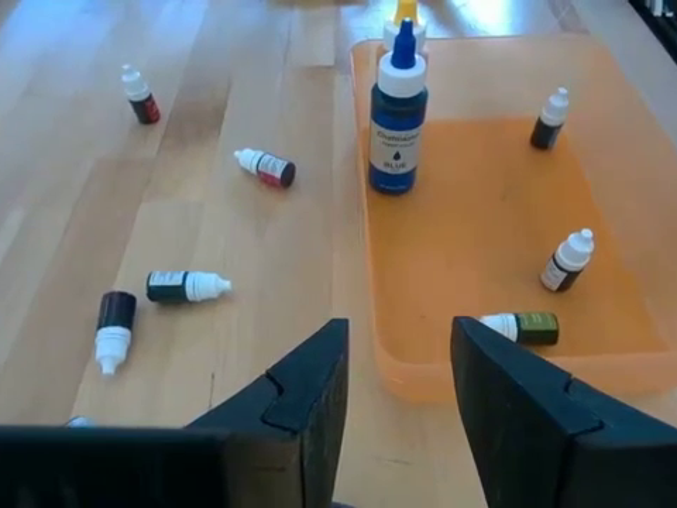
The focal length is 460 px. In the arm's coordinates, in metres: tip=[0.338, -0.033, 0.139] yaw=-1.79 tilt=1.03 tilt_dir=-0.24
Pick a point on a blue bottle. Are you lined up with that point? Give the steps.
Blue bottle: at (401, 91)
Spot straight below the gripper: (363, 483)
Offset right in the image: about 0.022 m
Offset up in the image: about 0.186 m
Image right, in the arm's axes = (cos(yaw), sin(yaw)) = (cos(-1.79), sin(-1.79)) = (-0.217, -0.976)
Image up, in the arm's axes = (-sin(yaw), cos(yaw)) = (0.976, -0.217)
Move = offset right * image right + offset up * image up = 0.022 * (-0.217, -0.976) + 0.186 * (0.976, -0.217) = (0.177, -0.062) m
Goal = tip + move = (0.338, -0.033) + (0.177, -0.062) = (0.515, -0.095) m
Length of the move = sqrt(0.177^2 + (-0.062)^2) = 0.188 m
Lined up (within 0.02 m)? 0.188 >= 0.02, so no
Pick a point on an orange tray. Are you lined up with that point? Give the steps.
Orange tray: at (673, 311)
Spot straight below the gripper: (363, 483)
Offset right in the image: about 0.188 m
Offset up in the image: about 0.091 m
Image right, in the arm's axes = (cos(yaw), sin(yaw)) = (cos(-1.79), sin(-1.79)) = (-0.217, -0.976)
Image up, in the arm's axes = (-sin(yaw), cos(yaw)) = (0.976, -0.217)
Move = offset right * image right + offset up * image up = 0.188 * (-0.217, -0.976) + 0.091 * (0.976, -0.217) = (0.048, -0.203) m
Goal = tip + move = (0.338, -0.033) + (0.048, -0.203) = (0.386, -0.236) m
Length of the move = sqrt(0.048^2 + (-0.203)^2) = 0.209 m
Lined up (within 0.02 m)? 0.209 >= 0.02, so no
